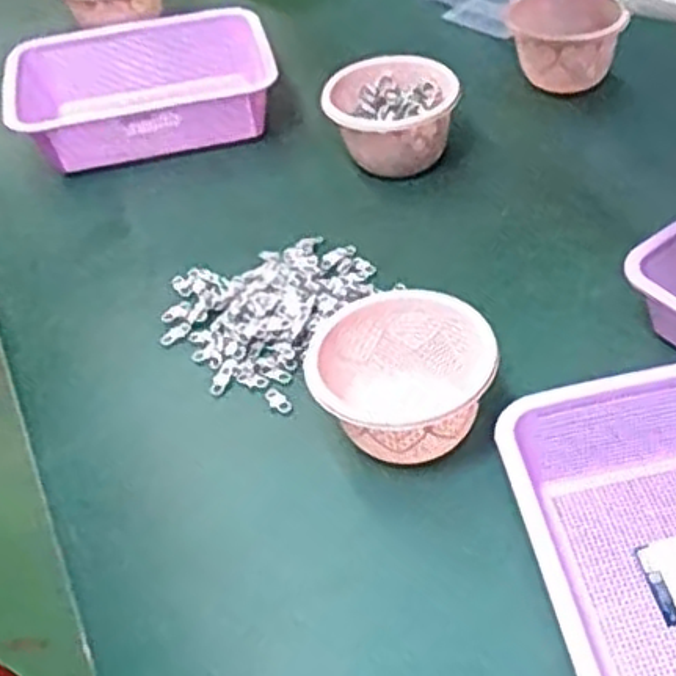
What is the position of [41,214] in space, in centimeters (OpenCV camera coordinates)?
(-30.3, -12.6, 104.0)

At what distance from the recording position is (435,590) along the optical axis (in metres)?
0.645

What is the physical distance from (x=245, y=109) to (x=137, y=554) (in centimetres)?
54.0

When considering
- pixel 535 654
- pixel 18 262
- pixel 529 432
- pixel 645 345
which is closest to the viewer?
pixel 535 654

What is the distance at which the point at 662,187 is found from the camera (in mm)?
927

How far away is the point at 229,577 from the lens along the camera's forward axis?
0.681 meters

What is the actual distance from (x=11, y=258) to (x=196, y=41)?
1.103 ft

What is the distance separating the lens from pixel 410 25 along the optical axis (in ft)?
4.007

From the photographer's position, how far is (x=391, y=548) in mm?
678

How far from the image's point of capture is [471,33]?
1231 millimetres

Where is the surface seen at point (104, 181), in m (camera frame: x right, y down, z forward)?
(-0.243, -0.165, 1.055)

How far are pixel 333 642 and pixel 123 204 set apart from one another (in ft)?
1.906

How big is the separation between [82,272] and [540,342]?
45.4cm

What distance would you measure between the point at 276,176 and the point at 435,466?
436 millimetres

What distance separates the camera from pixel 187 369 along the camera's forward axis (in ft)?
2.779

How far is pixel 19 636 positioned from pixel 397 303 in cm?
106.0

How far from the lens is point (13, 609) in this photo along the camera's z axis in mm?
1487

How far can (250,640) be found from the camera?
2.086ft

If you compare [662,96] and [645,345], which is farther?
[662,96]

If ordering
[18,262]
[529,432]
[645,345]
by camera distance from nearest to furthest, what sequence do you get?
[529,432]
[645,345]
[18,262]

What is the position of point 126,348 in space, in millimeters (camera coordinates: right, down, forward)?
(-187, 13, 875)

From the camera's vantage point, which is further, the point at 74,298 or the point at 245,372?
the point at 74,298
